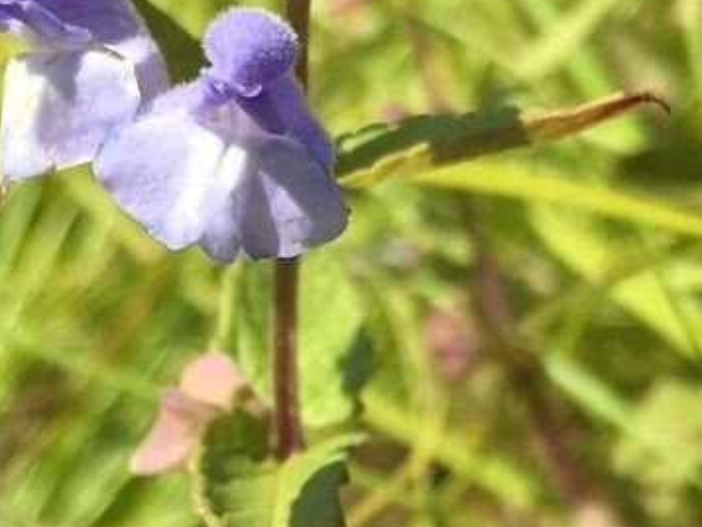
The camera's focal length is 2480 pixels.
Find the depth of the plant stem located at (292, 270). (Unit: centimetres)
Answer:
I'd say 11.9 cm.
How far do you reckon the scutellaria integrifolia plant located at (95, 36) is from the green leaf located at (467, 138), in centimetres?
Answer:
I'd say 1.8 cm.
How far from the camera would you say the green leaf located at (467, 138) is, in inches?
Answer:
Its depth is about 4.5 in.
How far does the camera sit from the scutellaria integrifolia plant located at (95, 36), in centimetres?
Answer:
Approximately 11.1 cm.
